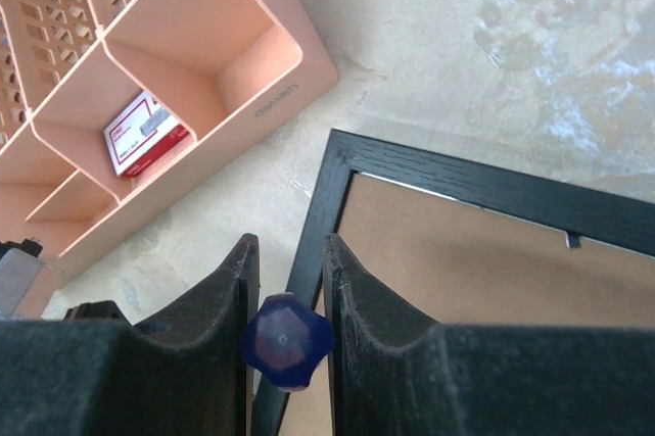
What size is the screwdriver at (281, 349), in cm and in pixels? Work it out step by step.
True size ≈ 1.8 cm
Edge pixels: (263, 375), (310, 309)
Size in the image = √((310 − 263)² + (375 − 309)²) = 81 px
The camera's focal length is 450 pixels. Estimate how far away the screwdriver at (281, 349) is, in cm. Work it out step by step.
Depth = focal length × true size / size in the image = 450 × 1.8 / 81 = 10.0 cm
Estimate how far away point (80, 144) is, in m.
0.294
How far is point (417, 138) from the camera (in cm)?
23.6
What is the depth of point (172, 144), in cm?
28.8
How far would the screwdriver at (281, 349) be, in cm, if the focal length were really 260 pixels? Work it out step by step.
Depth = focal length × true size / size in the image = 260 × 1.8 / 81 = 5.8 cm
